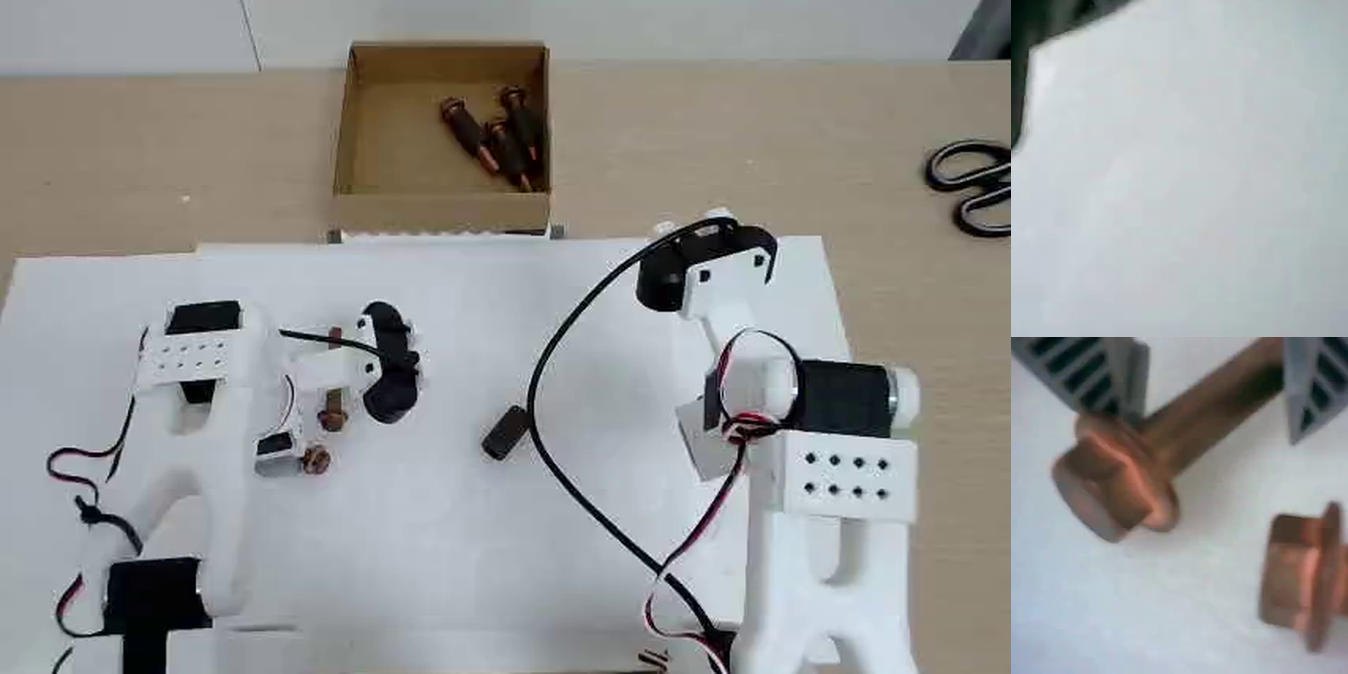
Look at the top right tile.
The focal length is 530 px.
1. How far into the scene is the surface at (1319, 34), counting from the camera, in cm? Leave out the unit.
22.4
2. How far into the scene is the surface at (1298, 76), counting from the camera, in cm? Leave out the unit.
22.6
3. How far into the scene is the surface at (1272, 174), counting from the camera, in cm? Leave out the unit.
23.3
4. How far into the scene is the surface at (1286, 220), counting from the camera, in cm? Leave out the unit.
23.7
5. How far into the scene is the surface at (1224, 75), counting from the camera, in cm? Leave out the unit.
22.1
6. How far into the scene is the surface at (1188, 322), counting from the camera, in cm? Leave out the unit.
24.0
